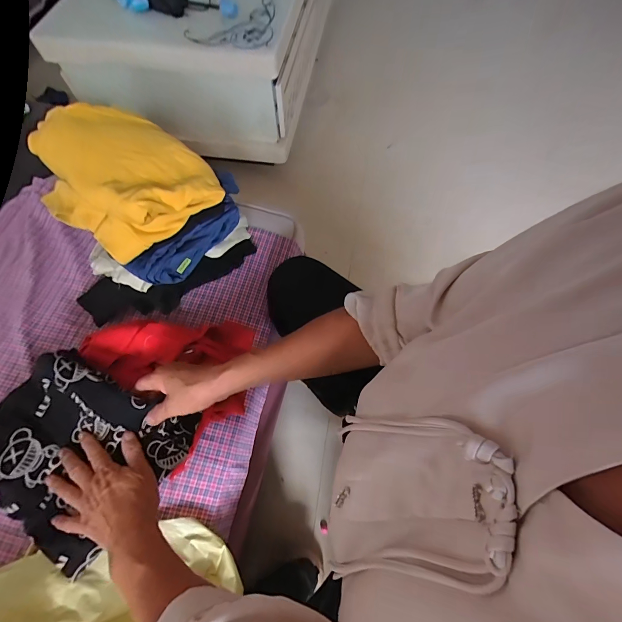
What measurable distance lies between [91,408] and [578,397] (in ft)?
1.612

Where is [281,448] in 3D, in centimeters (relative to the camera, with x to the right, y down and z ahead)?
(-7.7, 35.5, 89.0)

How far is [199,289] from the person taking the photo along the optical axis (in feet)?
1.961

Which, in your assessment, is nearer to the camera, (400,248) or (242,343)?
(242,343)

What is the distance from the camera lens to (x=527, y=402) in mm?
169

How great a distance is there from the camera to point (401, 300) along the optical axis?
1.152ft

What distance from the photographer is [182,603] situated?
277 millimetres

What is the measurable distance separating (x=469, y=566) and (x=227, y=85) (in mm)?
1273

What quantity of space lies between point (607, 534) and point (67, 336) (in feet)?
2.171

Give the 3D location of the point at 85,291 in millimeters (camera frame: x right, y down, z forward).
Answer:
(-390, -33, 595)

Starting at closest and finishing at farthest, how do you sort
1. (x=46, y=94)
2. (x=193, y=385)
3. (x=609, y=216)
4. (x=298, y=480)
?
(x=609, y=216)
(x=193, y=385)
(x=298, y=480)
(x=46, y=94)

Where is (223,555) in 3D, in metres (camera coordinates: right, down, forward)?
(-0.114, 0.318, 0.448)

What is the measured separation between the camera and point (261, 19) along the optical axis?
104.9 centimetres

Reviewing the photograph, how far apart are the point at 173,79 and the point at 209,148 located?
0.218 m

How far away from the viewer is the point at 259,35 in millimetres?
1004

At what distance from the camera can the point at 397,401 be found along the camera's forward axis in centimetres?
28.4

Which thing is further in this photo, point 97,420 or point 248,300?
point 248,300

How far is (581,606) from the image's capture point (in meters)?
0.124

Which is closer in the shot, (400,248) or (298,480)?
(298,480)

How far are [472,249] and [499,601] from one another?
1.270m

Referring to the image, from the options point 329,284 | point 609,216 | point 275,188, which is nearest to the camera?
point 609,216

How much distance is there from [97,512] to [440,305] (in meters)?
0.427

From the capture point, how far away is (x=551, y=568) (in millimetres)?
136
